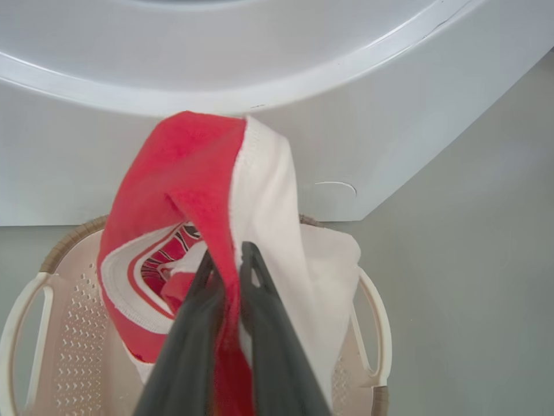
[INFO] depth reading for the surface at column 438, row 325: 480 mm
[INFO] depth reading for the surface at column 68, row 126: 226 mm
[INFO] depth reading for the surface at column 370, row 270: 484 mm
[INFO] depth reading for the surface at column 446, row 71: 213 mm
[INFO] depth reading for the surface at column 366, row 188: 336 mm
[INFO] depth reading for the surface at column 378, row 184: 328 mm
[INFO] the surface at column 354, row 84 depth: 222 mm
